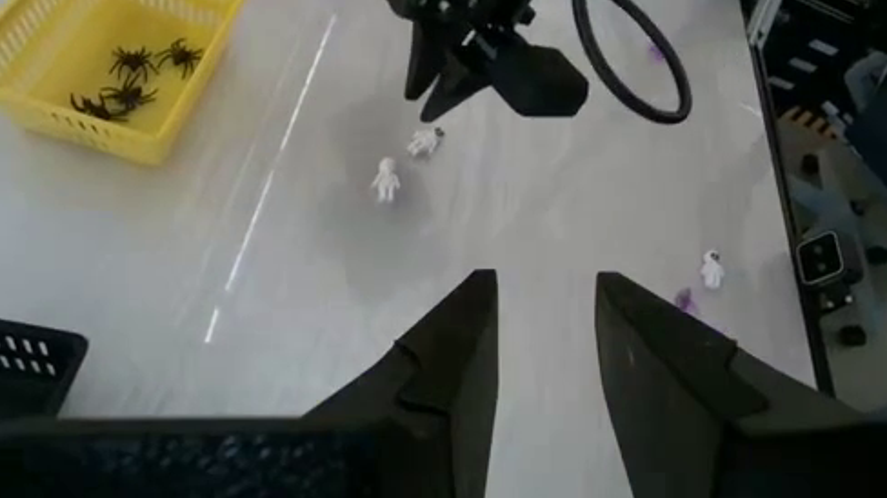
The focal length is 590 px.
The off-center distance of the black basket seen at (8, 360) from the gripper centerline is 10.1 in to the left.
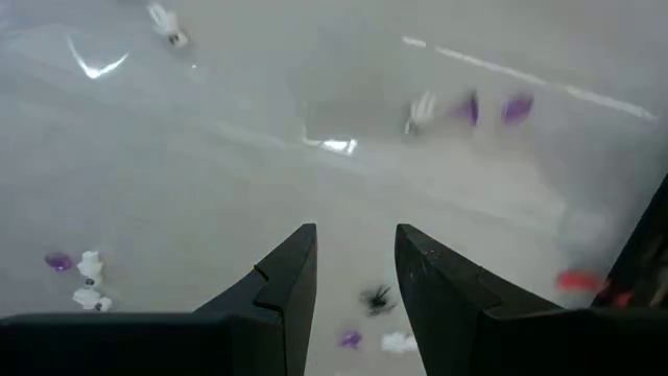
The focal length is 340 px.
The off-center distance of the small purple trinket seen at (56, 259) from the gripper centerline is 11.1 in to the left.
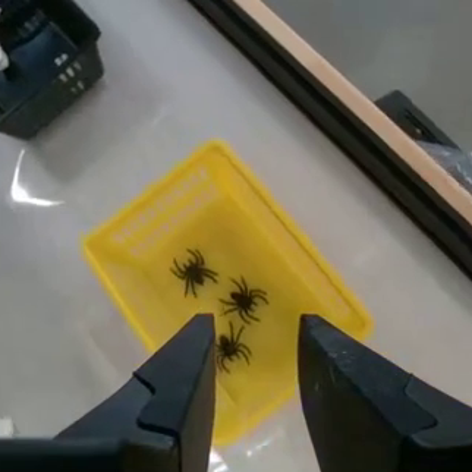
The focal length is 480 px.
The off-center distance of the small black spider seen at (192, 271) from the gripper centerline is 1.2 in to the left.
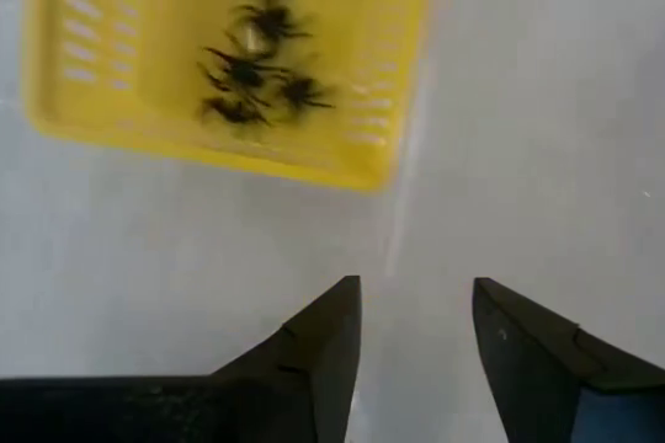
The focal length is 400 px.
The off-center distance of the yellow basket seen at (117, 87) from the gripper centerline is 4.3 in to the left.
